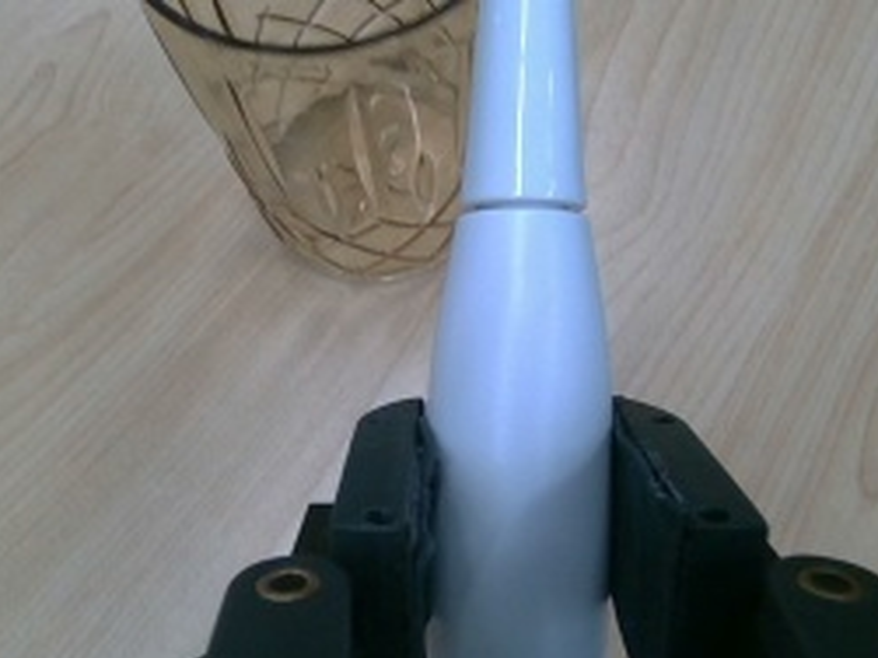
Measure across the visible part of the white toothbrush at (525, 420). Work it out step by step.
True size ≈ 2.3 cm
Edge pixels: (428, 419), (610, 421)
Size in pixels = √((610 − 428)² + (421 − 419)²) = 182 px
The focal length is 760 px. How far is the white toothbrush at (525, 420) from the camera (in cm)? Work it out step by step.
Distance = focal length × true size / size in pixels = 760 × 2.3 / 182 = 9.6 cm
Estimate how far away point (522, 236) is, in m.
0.091
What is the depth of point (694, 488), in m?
0.080
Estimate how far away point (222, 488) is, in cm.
21.1
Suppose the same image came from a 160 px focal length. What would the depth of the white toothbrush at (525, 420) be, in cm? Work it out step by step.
Distance = focal length × true size / size in pixels = 160 × 2.3 / 182 = 2.0 cm
